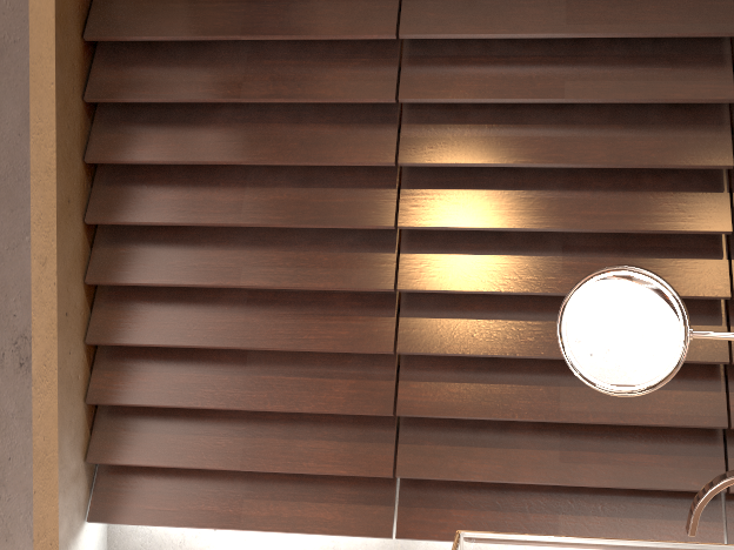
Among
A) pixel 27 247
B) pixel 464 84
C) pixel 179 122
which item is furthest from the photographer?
pixel 179 122

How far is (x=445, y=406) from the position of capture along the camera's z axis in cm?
316

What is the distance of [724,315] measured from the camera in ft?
9.99

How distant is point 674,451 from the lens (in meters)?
3.10

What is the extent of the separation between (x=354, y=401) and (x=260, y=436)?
332 mm

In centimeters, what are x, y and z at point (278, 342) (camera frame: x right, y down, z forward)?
(-27, 20, 322)

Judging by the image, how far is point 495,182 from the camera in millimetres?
3124

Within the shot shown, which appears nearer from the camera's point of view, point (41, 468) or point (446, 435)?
point (41, 468)

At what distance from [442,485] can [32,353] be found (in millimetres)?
1626

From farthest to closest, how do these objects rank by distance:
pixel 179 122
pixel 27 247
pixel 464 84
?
pixel 179 122 → pixel 464 84 → pixel 27 247

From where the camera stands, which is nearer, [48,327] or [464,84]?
[48,327]

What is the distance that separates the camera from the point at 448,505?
3231mm

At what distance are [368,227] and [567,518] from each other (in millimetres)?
1060

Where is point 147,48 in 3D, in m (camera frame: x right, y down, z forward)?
(-0.69, -0.71, 3.29)

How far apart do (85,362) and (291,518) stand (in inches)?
31.9

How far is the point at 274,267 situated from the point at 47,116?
1310 mm

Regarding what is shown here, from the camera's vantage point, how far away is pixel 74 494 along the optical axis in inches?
131

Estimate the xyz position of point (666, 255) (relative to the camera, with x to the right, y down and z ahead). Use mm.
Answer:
(885, -57, 3048)

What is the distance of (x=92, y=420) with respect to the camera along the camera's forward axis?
3.42m

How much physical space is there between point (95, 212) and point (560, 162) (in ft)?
4.73

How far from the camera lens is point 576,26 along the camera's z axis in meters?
2.97

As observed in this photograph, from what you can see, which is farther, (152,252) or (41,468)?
(152,252)

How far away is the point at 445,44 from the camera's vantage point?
10.3ft
